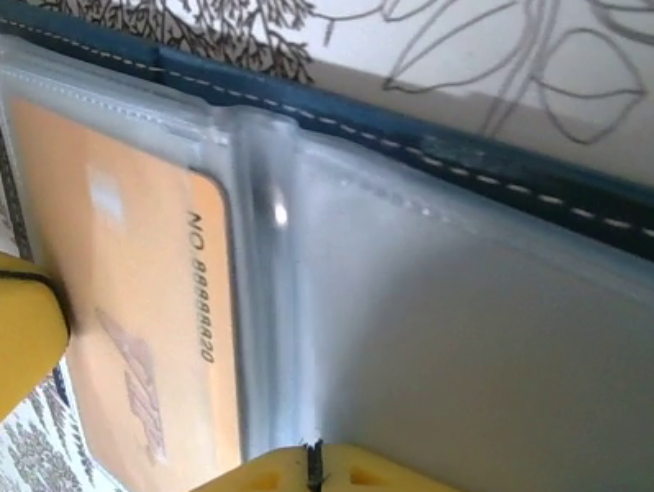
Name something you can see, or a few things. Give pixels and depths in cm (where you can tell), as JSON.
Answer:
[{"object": "navy cover", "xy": [630, 227], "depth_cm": 5.7}, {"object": "orange card", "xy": [113, 317], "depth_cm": 11.2}, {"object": "broad clear sleeve", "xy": [482, 335]}]

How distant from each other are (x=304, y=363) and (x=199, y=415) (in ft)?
0.086

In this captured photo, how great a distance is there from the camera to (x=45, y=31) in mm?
111

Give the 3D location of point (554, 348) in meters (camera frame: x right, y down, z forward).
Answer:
(0.022, 0.010, 0.063)

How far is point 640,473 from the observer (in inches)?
2.45

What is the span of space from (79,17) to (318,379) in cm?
7.2

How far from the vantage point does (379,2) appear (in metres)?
0.067

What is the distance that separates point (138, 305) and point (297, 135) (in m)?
0.045

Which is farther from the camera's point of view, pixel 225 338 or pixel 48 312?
pixel 48 312

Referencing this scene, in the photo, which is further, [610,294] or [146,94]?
[146,94]

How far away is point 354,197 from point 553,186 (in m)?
0.021

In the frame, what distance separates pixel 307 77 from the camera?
0.077 meters

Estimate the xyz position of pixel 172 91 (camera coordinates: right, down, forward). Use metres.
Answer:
(-0.021, -0.021, 0.087)

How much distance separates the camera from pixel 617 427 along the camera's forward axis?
0.062 m

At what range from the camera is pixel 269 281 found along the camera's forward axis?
8.6 centimetres

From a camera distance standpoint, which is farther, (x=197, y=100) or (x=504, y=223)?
(x=197, y=100)

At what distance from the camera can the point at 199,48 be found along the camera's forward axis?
0.088 metres

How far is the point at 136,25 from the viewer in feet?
0.313
